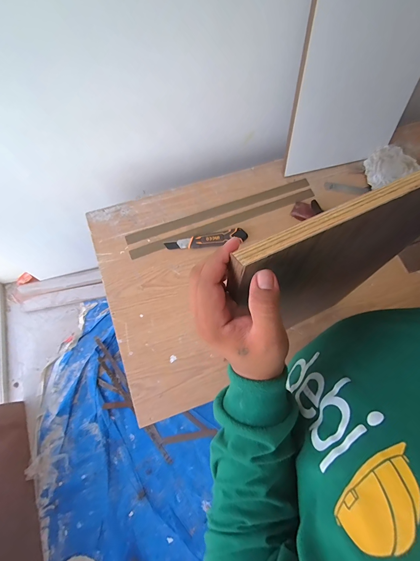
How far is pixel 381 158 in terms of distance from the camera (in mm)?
909

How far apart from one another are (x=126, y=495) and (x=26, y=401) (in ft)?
1.916

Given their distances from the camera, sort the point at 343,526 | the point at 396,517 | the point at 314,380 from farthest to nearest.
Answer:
the point at 314,380 > the point at 343,526 > the point at 396,517

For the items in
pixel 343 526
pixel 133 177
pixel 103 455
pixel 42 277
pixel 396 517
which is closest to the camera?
pixel 396 517

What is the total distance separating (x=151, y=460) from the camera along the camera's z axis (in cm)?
120.2

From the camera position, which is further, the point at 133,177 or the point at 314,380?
the point at 133,177

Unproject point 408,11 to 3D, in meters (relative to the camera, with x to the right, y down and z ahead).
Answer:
(0.470, -0.635, 0.685)

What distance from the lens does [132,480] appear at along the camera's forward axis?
1185 millimetres

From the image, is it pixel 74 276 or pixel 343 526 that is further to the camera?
pixel 74 276

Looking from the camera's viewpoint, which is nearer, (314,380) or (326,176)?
(314,380)

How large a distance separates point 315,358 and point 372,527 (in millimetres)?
194

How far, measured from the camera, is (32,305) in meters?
1.389

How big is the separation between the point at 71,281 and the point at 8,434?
2.238 feet

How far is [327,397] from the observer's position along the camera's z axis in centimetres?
28.6

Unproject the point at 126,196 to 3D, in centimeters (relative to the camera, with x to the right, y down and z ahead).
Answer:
(-30.0, -30.3, 104.5)

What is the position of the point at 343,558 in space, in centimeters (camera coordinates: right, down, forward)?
(8.1, 16.7, 17.4)

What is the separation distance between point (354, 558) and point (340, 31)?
106.7 cm

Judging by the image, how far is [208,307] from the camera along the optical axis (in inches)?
9.52

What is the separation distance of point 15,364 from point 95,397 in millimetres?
409

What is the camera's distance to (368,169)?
899mm

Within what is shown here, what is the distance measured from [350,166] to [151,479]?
1.386 m

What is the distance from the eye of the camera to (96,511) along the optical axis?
1.135 meters

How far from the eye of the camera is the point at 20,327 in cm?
137.5
